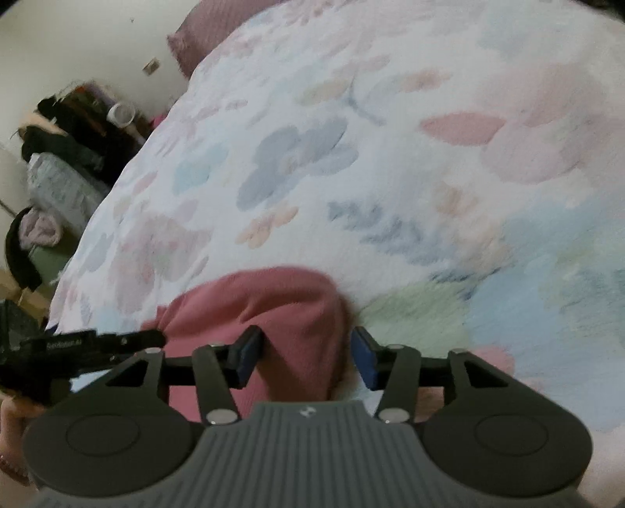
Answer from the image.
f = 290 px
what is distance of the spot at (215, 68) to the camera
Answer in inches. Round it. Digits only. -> 50
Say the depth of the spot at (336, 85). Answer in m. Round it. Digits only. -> 0.42
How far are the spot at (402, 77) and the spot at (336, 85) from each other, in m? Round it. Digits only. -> 0.12
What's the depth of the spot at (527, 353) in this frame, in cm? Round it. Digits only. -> 12
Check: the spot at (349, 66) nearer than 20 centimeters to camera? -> nope
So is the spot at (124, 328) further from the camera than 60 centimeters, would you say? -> nope
